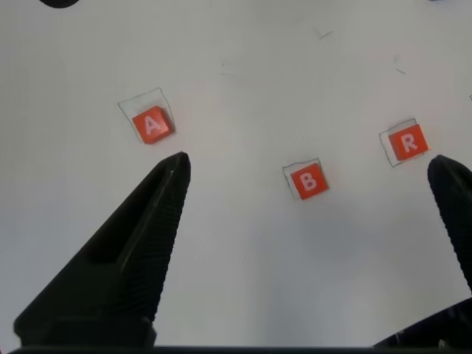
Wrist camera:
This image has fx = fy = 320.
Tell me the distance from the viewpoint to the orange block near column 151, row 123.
approx. 32.5 centimetres
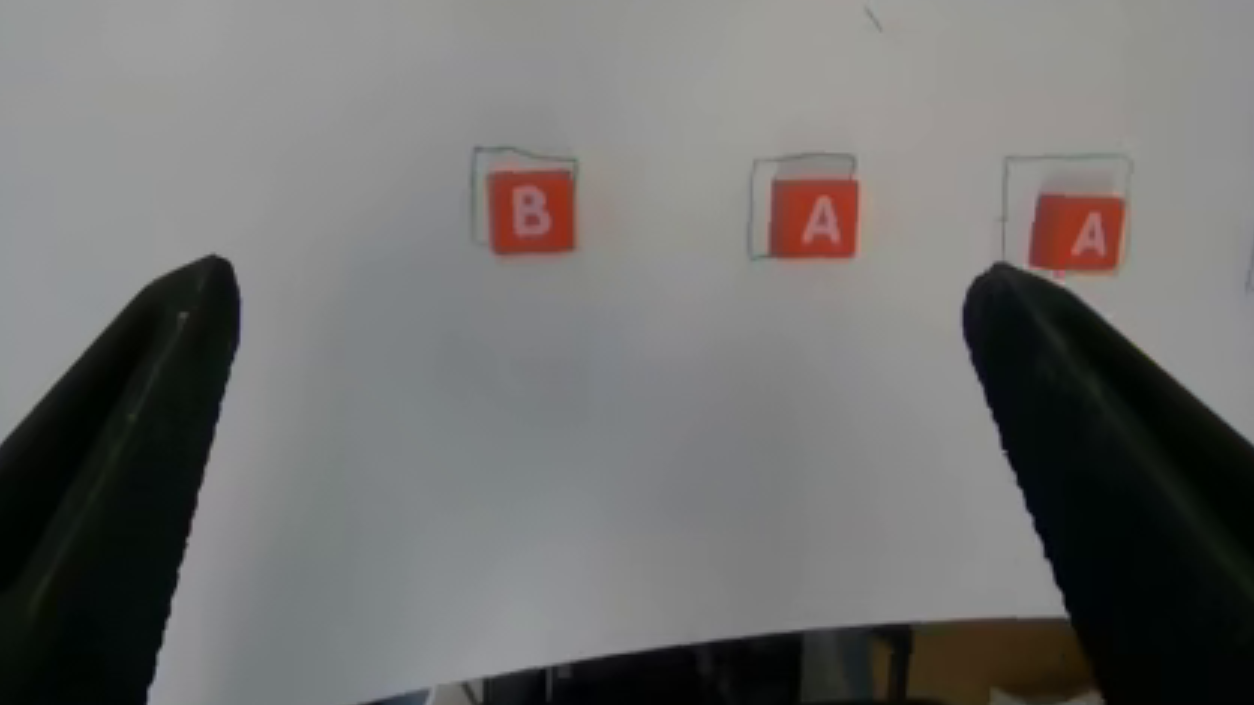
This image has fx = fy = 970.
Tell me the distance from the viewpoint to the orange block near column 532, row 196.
approx. 35.5 centimetres
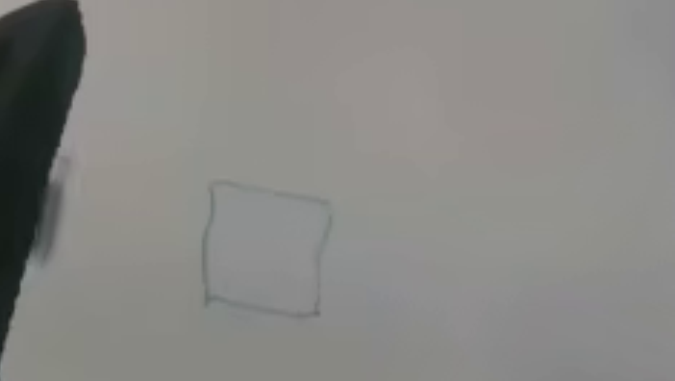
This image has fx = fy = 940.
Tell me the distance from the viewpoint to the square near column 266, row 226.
approx. 38.2 centimetres
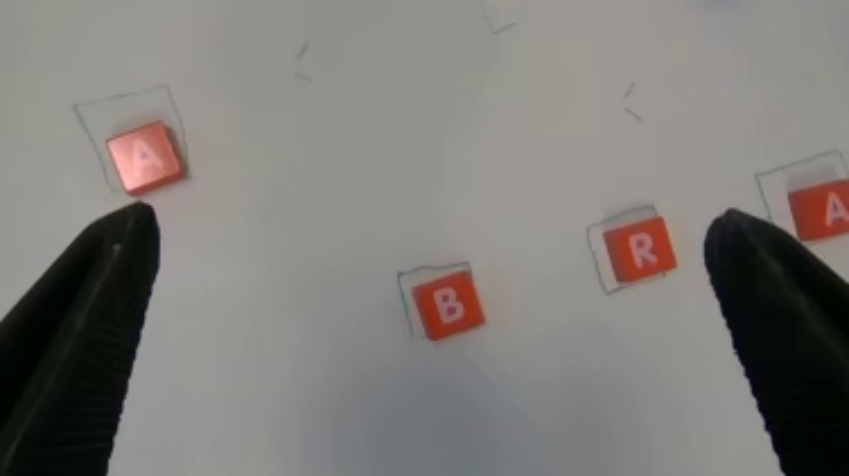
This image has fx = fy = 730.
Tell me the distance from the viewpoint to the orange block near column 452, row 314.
approx. 37.9 centimetres
